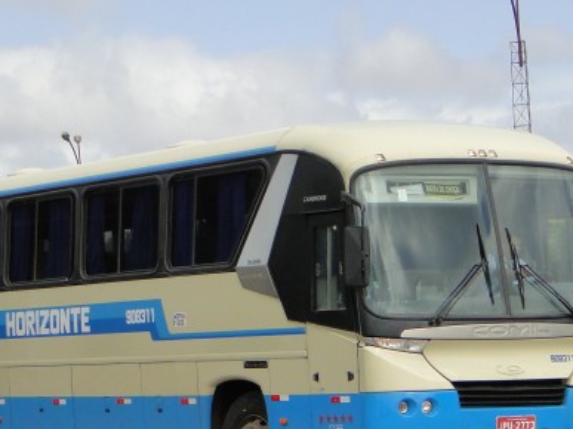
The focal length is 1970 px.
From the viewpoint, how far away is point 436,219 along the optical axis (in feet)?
58.3

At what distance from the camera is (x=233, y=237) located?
19.0 meters

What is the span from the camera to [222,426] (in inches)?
760

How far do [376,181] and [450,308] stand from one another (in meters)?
1.38

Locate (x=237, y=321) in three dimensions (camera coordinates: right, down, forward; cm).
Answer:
(-47, 103, 1894)

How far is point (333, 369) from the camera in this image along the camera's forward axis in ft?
58.2

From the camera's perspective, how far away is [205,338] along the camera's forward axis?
63.4 feet

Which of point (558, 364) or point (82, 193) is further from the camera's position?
point (82, 193)

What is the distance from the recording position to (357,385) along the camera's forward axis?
57.2ft

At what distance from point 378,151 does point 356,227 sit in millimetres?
941

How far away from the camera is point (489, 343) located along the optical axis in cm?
1750

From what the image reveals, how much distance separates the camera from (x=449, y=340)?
17365 millimetres

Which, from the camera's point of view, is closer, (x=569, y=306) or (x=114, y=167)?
(x=569, y=306)

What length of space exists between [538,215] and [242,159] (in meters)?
2.95

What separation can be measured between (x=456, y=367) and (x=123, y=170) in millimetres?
5110

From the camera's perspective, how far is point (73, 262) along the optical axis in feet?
70.4

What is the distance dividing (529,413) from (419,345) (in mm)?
1208

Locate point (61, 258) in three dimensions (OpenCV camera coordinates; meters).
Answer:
(-2.49, 0.48, 21.73)

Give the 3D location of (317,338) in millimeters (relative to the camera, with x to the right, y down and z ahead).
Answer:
(283, 1126, 17950)

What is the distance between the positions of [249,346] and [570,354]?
307 centimetres
